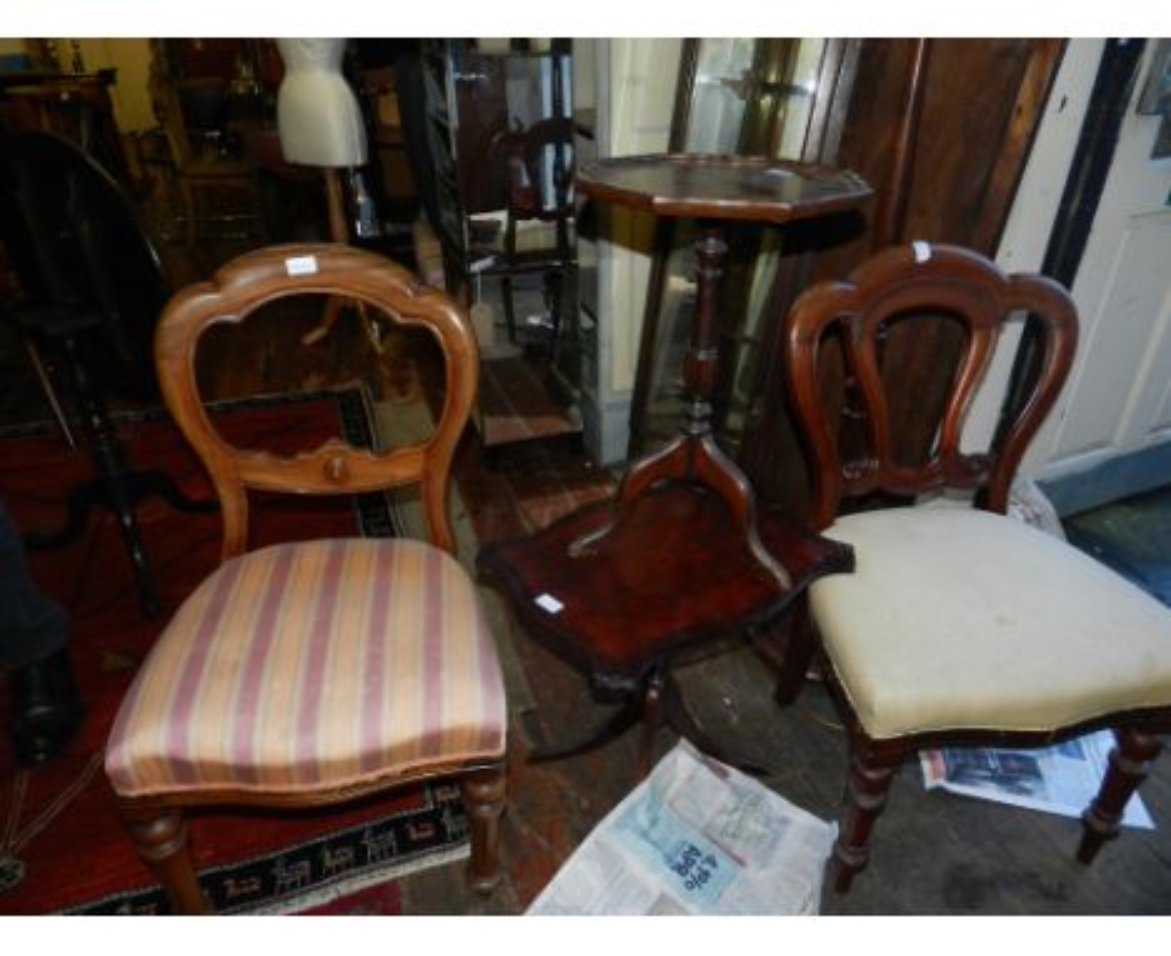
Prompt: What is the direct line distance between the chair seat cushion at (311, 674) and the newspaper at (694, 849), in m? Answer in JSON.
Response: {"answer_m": 0.60}

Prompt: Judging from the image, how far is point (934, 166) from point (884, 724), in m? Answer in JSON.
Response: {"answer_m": 0.83}

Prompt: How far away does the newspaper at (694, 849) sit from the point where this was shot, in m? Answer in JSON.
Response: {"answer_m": 1.34}

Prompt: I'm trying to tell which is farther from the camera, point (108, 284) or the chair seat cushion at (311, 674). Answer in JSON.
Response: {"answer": "point (108, 284)"}

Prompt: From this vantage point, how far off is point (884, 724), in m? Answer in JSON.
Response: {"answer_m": 1.14}

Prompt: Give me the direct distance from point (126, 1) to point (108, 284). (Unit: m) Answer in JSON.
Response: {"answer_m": 0.52}

